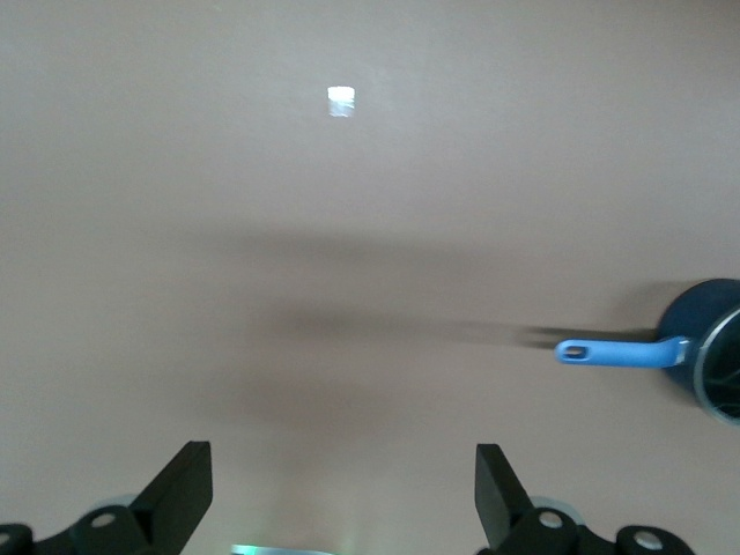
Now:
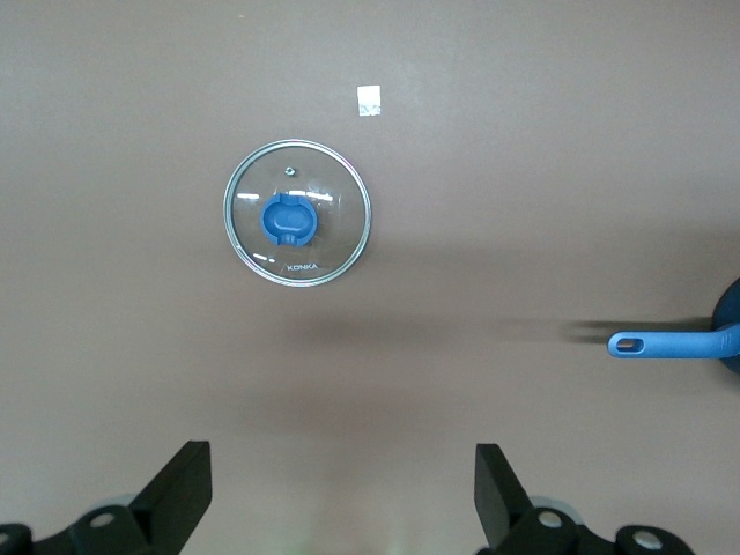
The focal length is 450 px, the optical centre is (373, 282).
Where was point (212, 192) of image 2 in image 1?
[180, 182]
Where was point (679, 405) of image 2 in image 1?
[621, 409]
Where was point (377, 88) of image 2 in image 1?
[349, 90]
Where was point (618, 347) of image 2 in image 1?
[565, 354]
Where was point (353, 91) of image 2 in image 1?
[325, 92]
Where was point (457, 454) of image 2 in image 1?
[411, 449]
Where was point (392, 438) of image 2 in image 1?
[349, 432]
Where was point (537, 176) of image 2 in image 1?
[499, 186]
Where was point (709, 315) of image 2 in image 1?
[653, 326]
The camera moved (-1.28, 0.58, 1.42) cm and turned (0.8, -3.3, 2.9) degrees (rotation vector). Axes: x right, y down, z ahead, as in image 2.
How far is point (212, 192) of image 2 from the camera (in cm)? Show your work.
Match in image 1: (180, 182)
Lens distortion: small
Without the rotation = (180, 182) rotated by (-0.8, 3.3, -2.9) degrees = (206, 200)
Shift in y = 200 - 192 = 8 px, too small to triangulate
Depth by eye: about 52.5 cm
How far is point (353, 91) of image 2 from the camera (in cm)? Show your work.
Match in image 1: (325, 92)
Lens distortion: small
Without the rotation = (325, 92) rotated by (-0.8, 3.3, -2.9) degrees = (342, 102)
Shift in x = 342 - 353 = -11 px
Pixels from centre = 342 - 373 = -31 px
Depth = (focal length * move right - pixels from centre * move ahead) / shift = (450 * (-1.28) - (-31) * 1.42) / (-11) = (-576 - (-44.02)) / (-11) = -531.98 / (-11) = 48.4 cm
